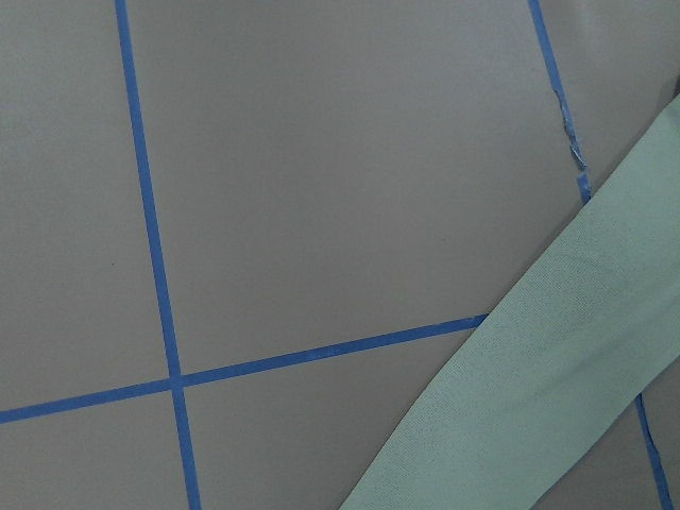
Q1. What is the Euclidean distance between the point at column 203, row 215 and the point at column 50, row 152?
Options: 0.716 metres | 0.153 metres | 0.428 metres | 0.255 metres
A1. 0.153 metres

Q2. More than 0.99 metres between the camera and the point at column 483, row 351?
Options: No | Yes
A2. No

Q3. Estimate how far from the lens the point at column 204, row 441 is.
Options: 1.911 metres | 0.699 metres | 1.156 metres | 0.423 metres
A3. 0.423 metres

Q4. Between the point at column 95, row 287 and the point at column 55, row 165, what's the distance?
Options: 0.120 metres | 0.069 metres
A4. 0.120 metres

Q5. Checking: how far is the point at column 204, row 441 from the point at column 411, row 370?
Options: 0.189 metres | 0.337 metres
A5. 0.189 metres

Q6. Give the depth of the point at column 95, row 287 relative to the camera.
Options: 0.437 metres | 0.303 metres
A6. 0.437 metres

